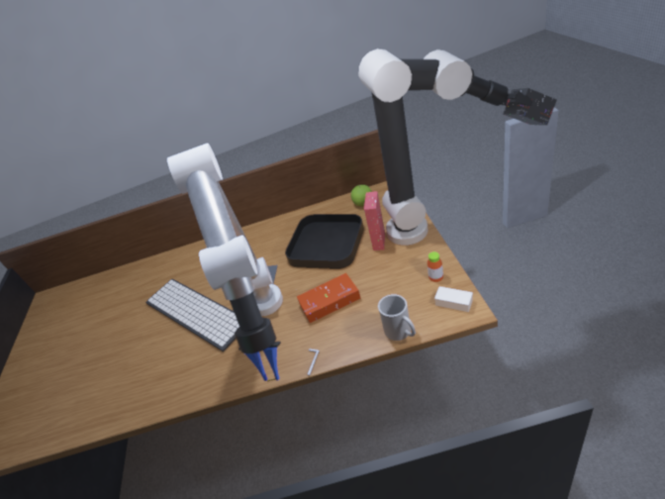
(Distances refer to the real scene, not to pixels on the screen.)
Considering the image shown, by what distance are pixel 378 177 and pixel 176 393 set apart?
3.555 ft

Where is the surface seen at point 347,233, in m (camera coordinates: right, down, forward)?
(0.054, -0.059, 1.650)

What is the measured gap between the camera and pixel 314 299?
4.570 ft

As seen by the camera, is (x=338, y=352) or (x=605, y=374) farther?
(x=605, y=374)

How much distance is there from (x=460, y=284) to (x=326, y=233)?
20.93 inches

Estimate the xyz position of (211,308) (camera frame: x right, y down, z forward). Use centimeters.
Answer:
(-40.4, 19.6, 149.4)

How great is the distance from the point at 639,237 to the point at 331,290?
6.187 ft

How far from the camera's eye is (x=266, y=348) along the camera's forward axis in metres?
0.950

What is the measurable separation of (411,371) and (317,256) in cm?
86.9

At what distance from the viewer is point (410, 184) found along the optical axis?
4.679ft

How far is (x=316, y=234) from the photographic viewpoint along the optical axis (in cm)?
168.6

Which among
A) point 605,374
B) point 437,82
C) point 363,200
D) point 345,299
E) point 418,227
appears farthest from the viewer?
point 605,374

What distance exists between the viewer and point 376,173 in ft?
5.937

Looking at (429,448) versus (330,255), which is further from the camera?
(330,255)

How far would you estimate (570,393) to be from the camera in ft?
6.278

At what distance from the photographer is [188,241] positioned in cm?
181.5

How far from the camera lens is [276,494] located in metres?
0.892
